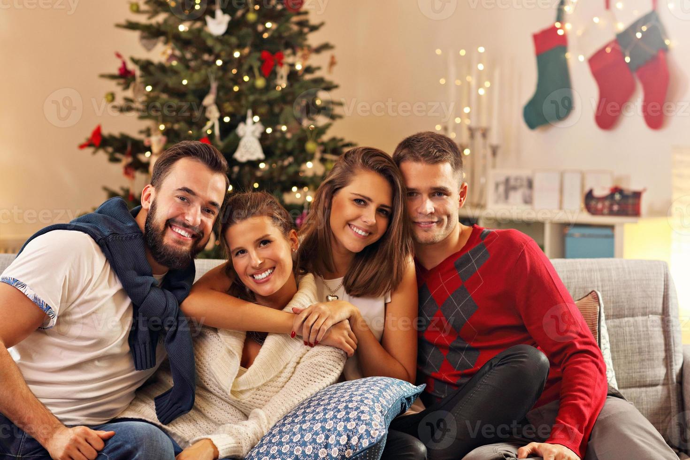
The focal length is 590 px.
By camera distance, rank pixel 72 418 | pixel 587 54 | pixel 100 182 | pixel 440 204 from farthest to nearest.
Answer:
pixel 100 182, pixel 587 54, pixel 440 204, pixel 72 418

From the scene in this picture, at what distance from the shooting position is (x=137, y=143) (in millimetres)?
3211

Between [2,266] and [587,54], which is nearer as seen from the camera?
[2,266]

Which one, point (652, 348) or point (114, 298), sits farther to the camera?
point (652, 348)

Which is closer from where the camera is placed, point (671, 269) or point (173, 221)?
point (173, 221)

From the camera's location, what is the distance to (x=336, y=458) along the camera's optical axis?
1.23m

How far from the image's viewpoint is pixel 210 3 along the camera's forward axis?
3.05 m

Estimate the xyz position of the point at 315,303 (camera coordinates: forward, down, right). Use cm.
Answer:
(154, 19, -8)

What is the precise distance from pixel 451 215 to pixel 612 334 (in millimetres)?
668

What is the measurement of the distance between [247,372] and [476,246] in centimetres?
72

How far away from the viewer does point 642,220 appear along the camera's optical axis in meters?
3.09

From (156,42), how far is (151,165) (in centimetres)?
65

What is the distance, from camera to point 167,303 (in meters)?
1.43

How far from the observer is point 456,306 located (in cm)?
165

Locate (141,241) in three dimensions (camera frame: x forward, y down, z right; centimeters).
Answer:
(145, 3, -50)

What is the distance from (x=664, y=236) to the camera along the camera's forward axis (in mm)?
3082

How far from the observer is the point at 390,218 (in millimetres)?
1679

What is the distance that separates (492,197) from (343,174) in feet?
7.35

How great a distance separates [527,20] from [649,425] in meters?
3.13

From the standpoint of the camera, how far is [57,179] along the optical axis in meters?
4.07

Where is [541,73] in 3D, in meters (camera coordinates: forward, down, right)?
(3.79, -0.99, 1.25)

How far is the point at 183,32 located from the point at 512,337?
2273 mm

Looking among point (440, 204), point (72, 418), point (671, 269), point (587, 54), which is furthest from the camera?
point (587, 54)
